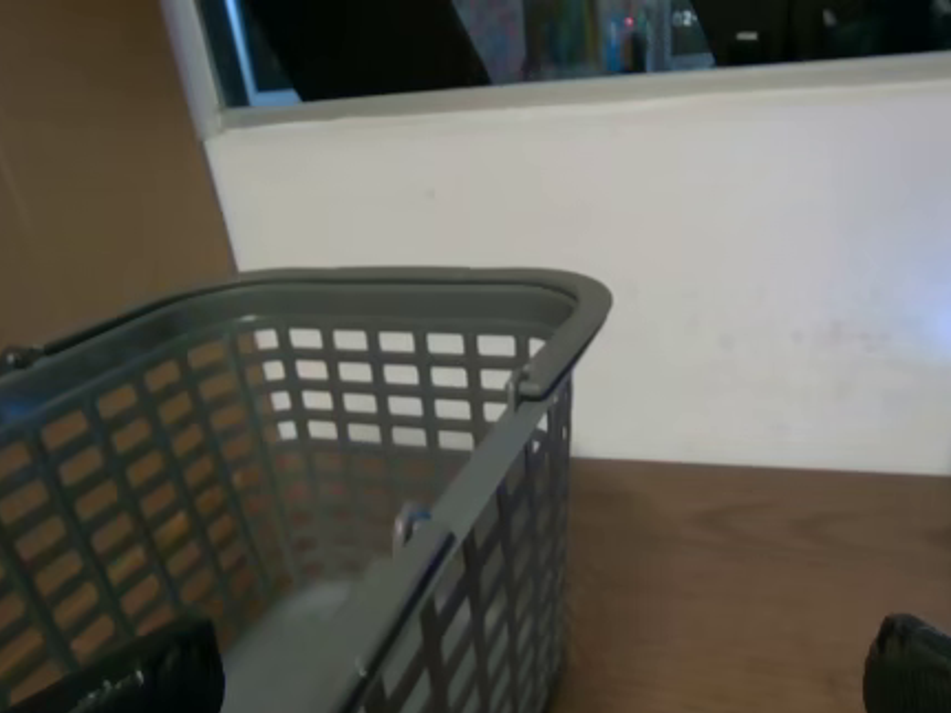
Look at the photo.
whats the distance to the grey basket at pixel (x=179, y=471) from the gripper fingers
16.6 in

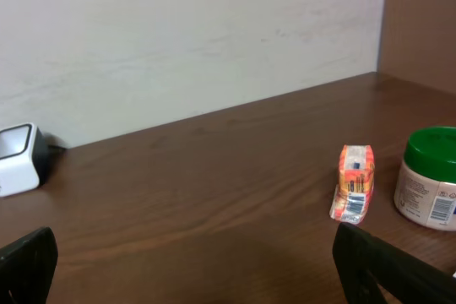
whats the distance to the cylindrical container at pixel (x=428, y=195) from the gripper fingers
11.1 in

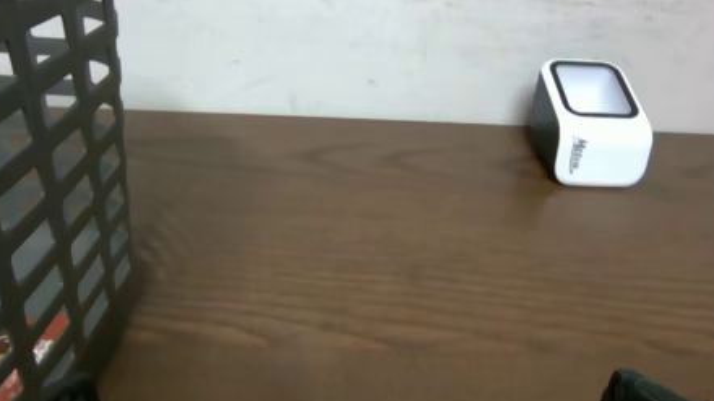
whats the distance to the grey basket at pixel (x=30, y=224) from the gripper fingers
6.2 in

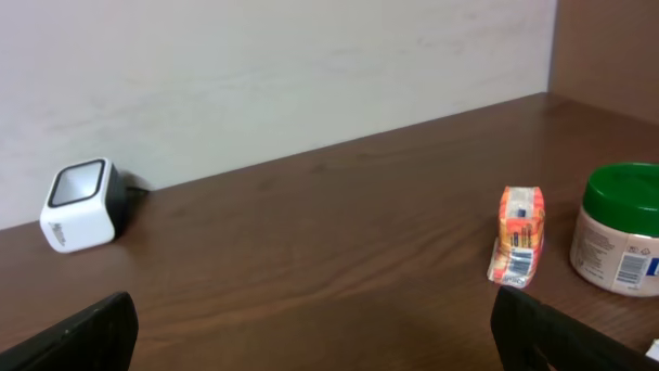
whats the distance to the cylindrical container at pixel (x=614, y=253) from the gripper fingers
11.1 in

